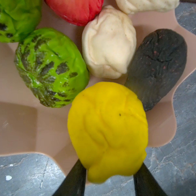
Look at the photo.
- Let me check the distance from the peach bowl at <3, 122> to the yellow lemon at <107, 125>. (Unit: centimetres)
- Around 11.4 centimetres.
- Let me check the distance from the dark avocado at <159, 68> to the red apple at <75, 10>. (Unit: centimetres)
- Around 9.5 centimetres.
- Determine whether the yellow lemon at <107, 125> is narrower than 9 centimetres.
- Yep.
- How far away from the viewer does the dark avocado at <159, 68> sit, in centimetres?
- Around 10.3 centimetres.
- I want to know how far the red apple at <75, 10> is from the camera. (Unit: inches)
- Around 4.1 inches.
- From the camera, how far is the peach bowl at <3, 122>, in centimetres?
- Around 11.0 centimetres.
